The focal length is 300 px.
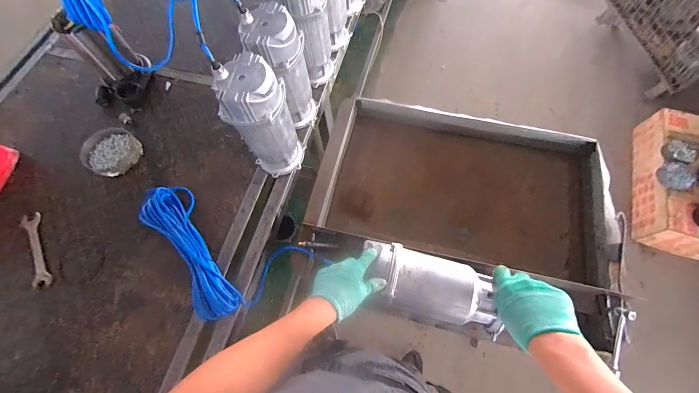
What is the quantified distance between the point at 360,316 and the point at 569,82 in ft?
7.21

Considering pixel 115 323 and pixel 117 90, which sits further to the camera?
pixel 117 90

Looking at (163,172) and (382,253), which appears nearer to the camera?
(382,253)

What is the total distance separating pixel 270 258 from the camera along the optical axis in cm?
78.0

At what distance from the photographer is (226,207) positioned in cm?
80.2

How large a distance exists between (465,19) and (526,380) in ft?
8.05

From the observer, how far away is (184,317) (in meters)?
0.70

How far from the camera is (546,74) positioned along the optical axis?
2.20 meters

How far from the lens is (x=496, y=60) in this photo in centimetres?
229.7

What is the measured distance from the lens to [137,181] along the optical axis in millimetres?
852

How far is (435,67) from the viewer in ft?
6.98

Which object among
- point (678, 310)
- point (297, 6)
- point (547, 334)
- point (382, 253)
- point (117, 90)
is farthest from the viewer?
point (678, 310)

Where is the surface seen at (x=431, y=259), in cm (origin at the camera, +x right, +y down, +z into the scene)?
(17.1, 13.2, 62.0)

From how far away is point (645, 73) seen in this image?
1947 mm

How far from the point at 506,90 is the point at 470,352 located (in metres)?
1.70

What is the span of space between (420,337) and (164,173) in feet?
3.75

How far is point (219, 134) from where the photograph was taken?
89.6 centimetres

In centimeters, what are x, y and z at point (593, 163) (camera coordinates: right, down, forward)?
(69.2, -9.4, 84.6)

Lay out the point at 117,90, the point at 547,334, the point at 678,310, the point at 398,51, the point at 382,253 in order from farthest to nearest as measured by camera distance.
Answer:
the point at 398,51 > the point at 678,310 > the point at 117,90 > the point at 382,253 > the point at 547,334

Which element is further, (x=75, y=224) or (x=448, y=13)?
(x=448, y=13)

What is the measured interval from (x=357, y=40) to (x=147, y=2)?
1.43 metres

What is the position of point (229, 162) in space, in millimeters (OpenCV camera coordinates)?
(-344, -98, 854)

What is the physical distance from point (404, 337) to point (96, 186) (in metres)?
1.21
